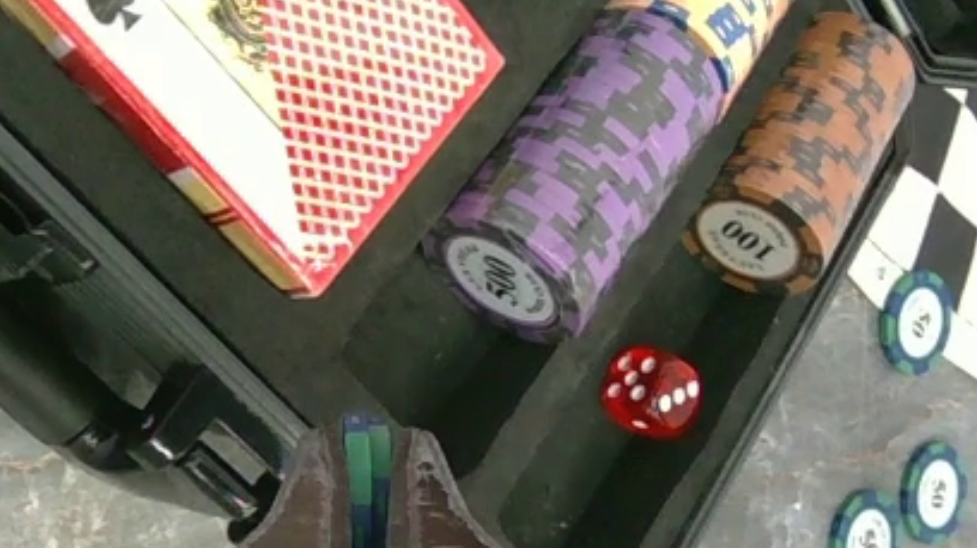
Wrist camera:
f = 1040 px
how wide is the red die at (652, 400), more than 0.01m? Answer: yes
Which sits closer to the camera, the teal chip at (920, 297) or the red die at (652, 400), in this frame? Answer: red die
